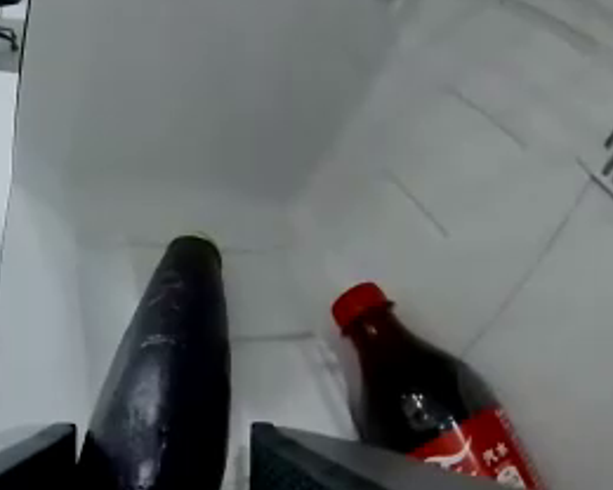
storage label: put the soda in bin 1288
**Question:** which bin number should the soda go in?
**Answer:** bin 1288

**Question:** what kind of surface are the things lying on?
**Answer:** a pale, whitish surface with thin lines

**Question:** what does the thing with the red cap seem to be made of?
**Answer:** clear plastic

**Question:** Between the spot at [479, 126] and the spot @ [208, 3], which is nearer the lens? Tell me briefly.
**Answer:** Pretty sure it's the spot @ [208, 3].

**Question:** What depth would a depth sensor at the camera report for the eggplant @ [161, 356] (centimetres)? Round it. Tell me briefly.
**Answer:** Somewhere near 9 cm.

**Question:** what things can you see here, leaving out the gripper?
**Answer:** an eggplant and a cola bottle

